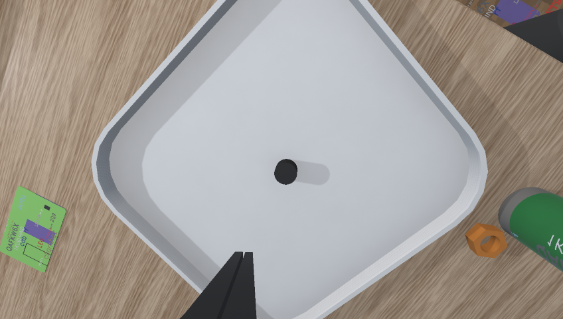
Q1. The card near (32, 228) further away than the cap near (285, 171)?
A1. yes

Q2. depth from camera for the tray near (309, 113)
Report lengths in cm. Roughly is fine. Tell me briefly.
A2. The estimated depth of the tray near (309, 113) from the camera is 25 centimetres.

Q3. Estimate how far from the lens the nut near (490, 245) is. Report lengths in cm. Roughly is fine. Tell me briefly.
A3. The z-distance from the camera to the nut near (490, 245) is 26 centimetres.

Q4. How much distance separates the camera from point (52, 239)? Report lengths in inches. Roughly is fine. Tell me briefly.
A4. Looking through the camera, point (52, 239) is about 12 inches away.

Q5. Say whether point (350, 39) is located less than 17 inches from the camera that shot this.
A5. yes

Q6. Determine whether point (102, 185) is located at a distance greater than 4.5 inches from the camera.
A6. yes

